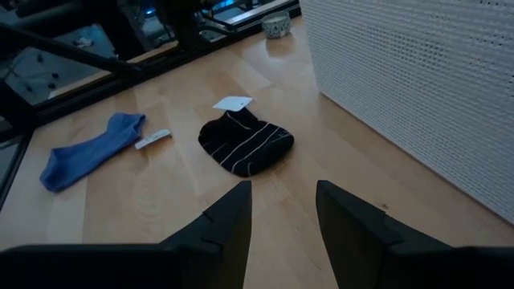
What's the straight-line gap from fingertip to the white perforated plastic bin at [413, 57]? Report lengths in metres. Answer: 0.160
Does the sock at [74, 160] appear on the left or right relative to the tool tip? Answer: left
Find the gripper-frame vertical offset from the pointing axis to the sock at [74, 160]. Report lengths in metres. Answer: down: 0.100
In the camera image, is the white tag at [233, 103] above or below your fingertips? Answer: above
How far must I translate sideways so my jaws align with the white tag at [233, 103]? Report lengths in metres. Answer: left: 0.050
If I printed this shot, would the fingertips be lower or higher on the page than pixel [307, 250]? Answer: higher
